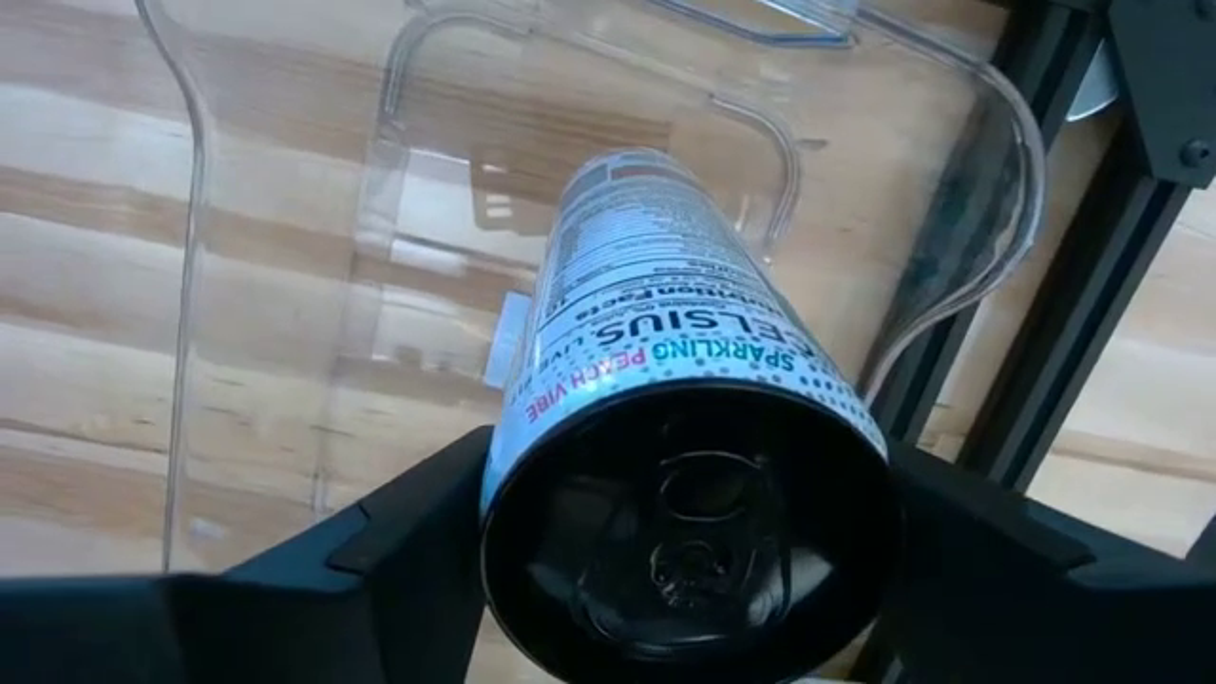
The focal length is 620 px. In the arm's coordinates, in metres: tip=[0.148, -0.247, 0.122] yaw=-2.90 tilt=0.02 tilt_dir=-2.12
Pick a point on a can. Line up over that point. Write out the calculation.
Can: at (690, 506)
Spot straight below the gripper: (678, 446)
Offset right in the picture ≈ -0.001 m
Offset up in the picture ≈ 0.007 m (measured parallel to the ground, though from here the point appears below the landing spot)
Picture right, in the arm's axes = (cos(yaw), sin(yaw)) = (cos(-2.90), sin(-2.90)) = (-0.971, -0.239)
Picture up, in the arm's axes = (-sin(yaw), cos(yaw)) = (0.239, -0.971)
Move = offset right × picture right + offset up × picture up = -0.001 × (-0.971, -0.239) + 0.007 × (0.239, -0.971) = (0.003, -0.007) m
New position = tip + move = (0.148, -0.247) + (0.003, -0.007) = (0.151, -0.254) m
Length of the move = √(0.003² + (-0.007)²) = 0.008 m
Lined up before the move (within 0.02 m)? 0.008 < 0.02, so yes
